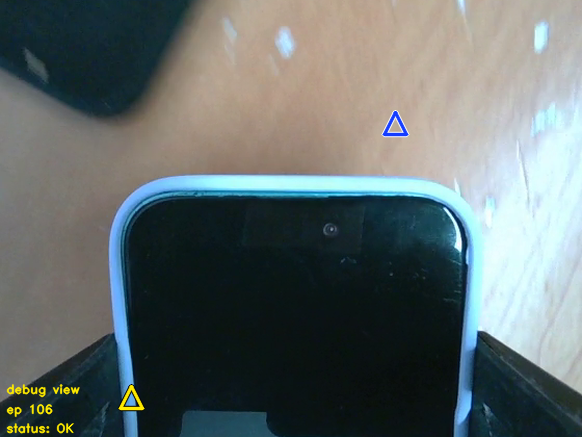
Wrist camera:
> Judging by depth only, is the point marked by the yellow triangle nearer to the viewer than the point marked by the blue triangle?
Yes
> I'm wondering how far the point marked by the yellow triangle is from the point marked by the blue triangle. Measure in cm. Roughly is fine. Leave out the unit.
10
